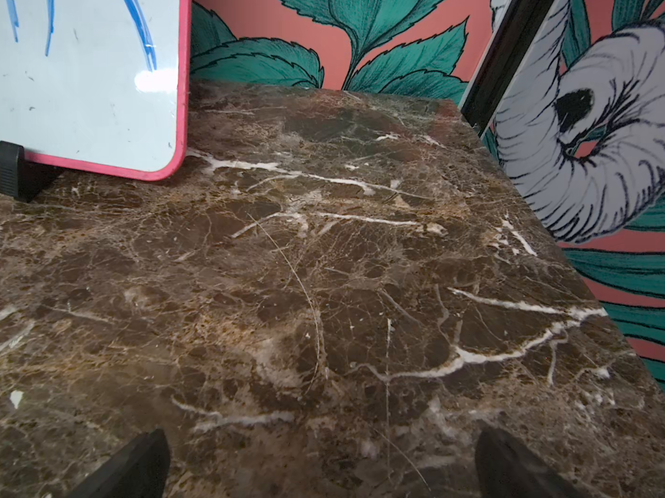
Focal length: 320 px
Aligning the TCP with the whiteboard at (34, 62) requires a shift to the left.
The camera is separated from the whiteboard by 19.9 cm.
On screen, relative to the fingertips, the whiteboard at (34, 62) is higher.
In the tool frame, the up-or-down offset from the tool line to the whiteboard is 10.7 cm up.
